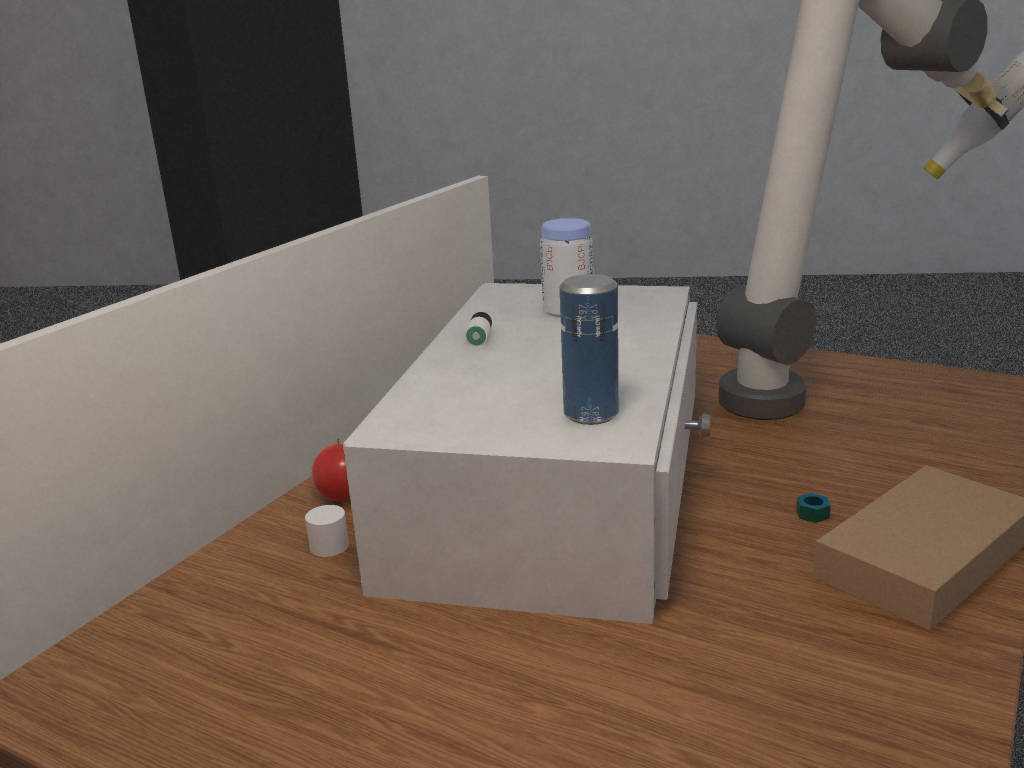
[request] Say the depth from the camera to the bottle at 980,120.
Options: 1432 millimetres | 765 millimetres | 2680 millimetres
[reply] 1432 millimetres
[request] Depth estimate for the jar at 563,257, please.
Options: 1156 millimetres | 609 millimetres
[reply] 1156 millimetres
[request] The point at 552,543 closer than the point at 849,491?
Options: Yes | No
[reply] Yes
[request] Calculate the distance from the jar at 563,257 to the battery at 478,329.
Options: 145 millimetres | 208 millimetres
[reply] 145 millimetres
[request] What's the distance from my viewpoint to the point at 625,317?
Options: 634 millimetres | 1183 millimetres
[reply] 1183 millimetres
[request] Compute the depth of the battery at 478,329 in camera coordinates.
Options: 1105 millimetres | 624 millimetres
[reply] 1105 millimetres
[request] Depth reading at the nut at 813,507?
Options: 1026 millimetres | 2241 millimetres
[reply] 1026 millimetres
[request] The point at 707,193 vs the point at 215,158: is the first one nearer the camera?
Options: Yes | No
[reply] No
